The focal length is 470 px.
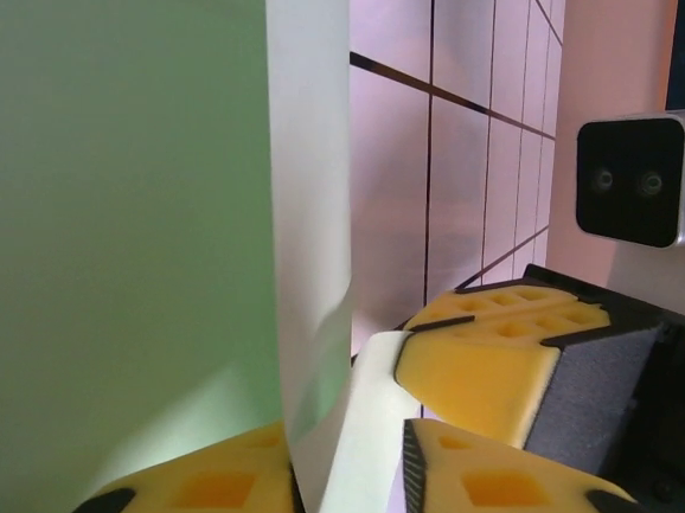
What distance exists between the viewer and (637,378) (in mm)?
130

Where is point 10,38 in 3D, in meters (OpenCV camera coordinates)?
(-0.048, -0.031, 0.068)

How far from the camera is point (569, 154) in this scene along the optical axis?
1.912 ft

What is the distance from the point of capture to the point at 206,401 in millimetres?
107

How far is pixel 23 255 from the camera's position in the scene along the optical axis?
0.072 metres

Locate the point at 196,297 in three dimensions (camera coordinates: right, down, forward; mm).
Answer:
(-32, 9, 102)

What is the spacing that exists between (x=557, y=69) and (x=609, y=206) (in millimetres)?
424

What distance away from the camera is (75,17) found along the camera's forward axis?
76mm

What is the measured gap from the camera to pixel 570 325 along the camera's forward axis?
130mm

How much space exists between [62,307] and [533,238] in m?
0.459

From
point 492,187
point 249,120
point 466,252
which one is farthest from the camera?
point 492,187

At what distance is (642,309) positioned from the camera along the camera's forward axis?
0.141 meters

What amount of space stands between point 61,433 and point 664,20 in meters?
0.684

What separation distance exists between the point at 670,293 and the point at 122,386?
0.525ft

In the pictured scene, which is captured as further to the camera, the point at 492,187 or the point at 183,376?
the point at 492,187

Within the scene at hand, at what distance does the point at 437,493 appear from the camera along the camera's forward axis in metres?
0.063

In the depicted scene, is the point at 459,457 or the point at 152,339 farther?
the point at 152,339
